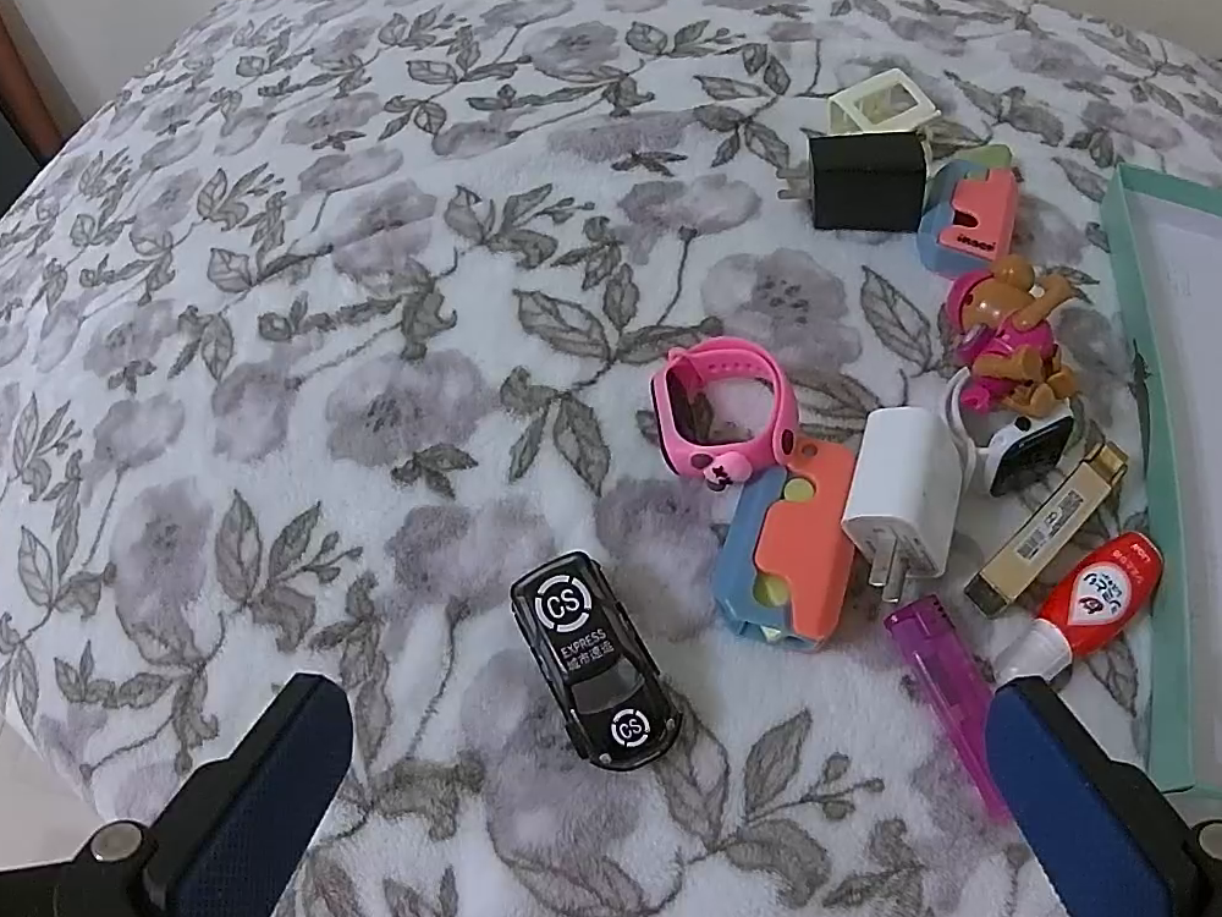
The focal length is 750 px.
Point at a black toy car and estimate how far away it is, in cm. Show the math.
Pixel: (609, 688)
Edge pixels: (544, 565), (643, 764)
Apparent span = sqrt((643 - 544)^2 + (764 - 565)^2) = 222 px
Actual span ≈ 7.0 cm
Distance from the camera = focal length * actual span / apparent span = 750 * 7.0 / 222 = 23.6 cm
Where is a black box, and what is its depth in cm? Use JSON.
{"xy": [867, 181], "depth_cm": 30.7}
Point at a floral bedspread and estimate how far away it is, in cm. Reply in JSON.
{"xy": [310, 347], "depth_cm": 32.9}
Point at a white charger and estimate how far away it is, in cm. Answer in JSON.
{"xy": [908, 479], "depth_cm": 22.5}
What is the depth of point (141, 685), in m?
0.252
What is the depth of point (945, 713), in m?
0.222
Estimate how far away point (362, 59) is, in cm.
47.1
